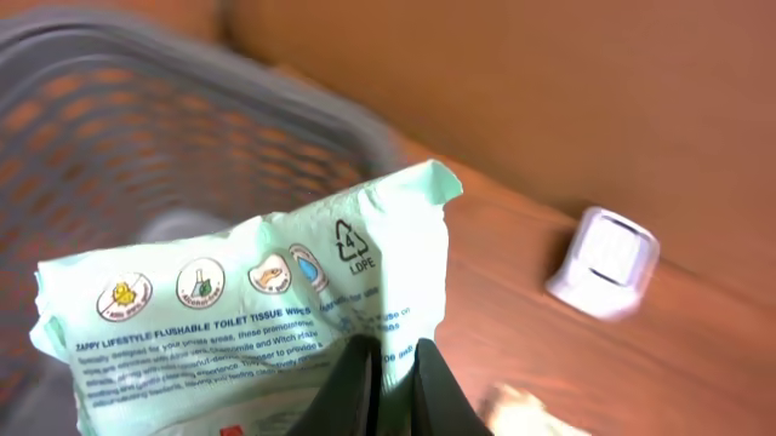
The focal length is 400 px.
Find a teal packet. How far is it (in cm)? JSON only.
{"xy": [198, 326], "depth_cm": 9.9}
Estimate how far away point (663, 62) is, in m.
0.406
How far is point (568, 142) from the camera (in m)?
0.536
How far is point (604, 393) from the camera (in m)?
0.519
